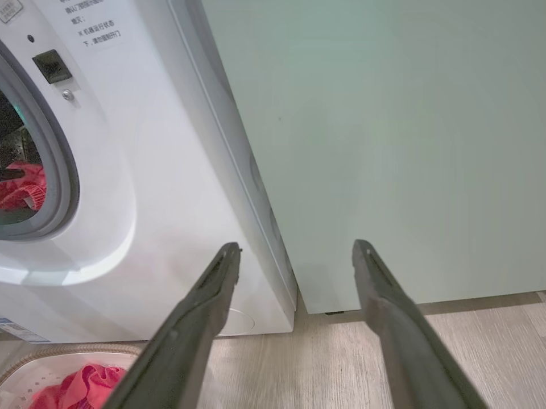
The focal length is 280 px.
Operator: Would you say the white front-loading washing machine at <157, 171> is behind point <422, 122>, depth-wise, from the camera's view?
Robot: Yes.
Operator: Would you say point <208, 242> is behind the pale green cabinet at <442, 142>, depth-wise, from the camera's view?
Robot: Yes.
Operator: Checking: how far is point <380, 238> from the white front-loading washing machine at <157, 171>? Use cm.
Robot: ~24.4 cm.
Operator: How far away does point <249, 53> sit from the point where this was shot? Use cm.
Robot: ~19.3 cm.
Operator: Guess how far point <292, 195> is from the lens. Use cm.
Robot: ~27.5 cm.
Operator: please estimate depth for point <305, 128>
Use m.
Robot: ~0.228 m.
